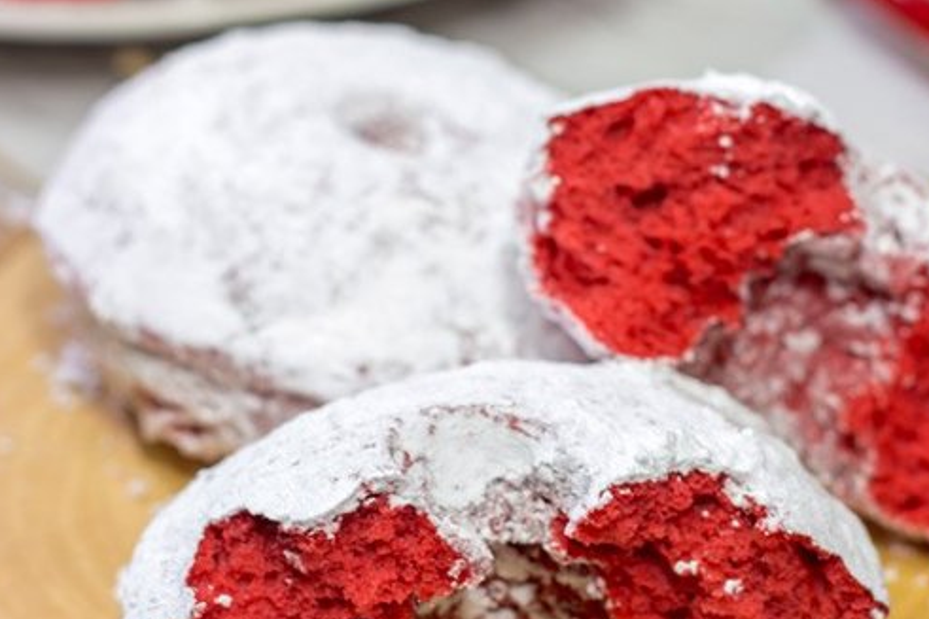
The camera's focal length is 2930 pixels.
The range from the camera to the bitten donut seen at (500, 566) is 31.8 centimetres.
